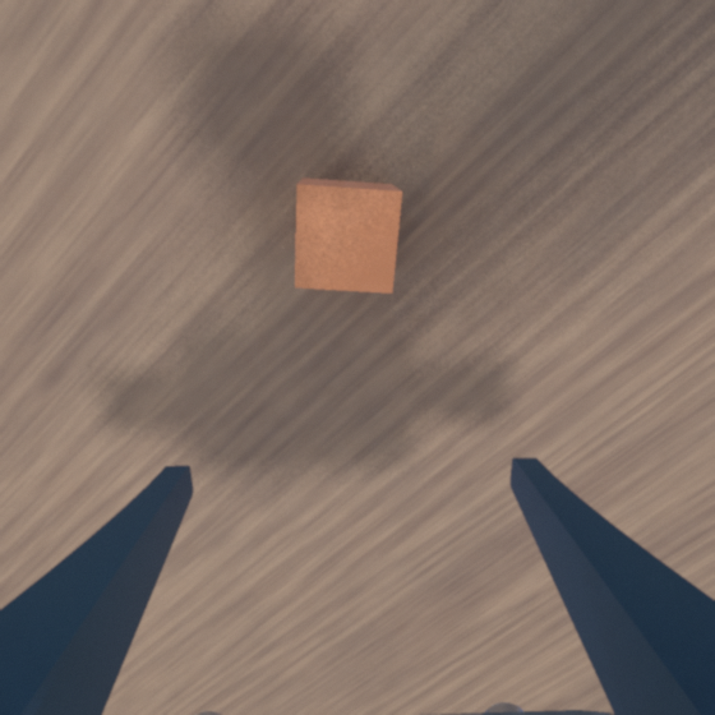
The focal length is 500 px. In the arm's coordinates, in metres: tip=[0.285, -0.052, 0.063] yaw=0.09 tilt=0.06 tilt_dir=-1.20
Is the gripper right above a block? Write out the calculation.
Block: pixel (346, 235)
Going straight down, the gripper lands at: (347, 373)
Offset right in the image ≈ 0.001 m
Offset up in the image ≈ 0.062 m
Image right, in the arm's axes = (cos(yaw), sin(yaw)) = (cos(0.09), sin(0.09)) = (0.996, 0.090)
Image up, in the arm's axes = (-sin(yaw), cos(yaw)) = (-0.090, 0.996)
Move = offset right · image right + offset up · image up = 0.001 · (0.996, 0.090) + 0.062 · (-0.090, 0.996) = (-0.005, 0.062) m
Target = tip + move = (0.285, -0.052) + (-0.005, 0.062) = (0.280, 0.010) m
Distance to move = √((-0.005)² + 0.062²) = 0.062 m
Lined up (within 0.02 m)? 0.062 ≥ 0.02, so no
